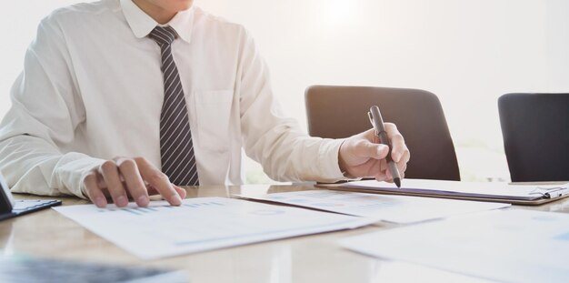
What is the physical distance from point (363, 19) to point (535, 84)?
1.10 m

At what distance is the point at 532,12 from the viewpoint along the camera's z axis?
2816 millimetres

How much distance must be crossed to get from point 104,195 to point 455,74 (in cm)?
254

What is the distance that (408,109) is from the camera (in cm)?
153

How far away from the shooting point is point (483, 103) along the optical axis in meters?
2.79

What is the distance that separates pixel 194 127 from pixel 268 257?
1019mm

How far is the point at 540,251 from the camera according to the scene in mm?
396

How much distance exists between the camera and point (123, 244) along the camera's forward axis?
0.41 metres

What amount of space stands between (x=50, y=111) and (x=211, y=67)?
1.53 ft

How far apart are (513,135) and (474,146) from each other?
1.19 m

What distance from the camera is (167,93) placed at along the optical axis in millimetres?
1266

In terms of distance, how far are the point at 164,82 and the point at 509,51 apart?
7.56ft

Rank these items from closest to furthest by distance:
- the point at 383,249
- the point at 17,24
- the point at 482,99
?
the point at 383,249
the point at 17,24
the point at 482,99

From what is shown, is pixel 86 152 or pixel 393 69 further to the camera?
pixel 393 69

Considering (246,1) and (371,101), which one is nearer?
(371,101)

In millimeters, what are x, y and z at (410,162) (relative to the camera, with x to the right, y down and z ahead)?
(394, 65, 1472)

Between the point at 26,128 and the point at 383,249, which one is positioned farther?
the point at 26,128

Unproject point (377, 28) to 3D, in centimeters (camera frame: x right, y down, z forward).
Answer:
(56, -68, 283)

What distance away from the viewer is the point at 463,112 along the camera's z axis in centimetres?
279

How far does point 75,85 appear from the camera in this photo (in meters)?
1.28

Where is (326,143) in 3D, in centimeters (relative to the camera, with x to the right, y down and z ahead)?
(10, 0, 107)

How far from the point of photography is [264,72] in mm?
1519

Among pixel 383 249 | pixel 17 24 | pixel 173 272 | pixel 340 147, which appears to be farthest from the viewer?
pixel 17 24
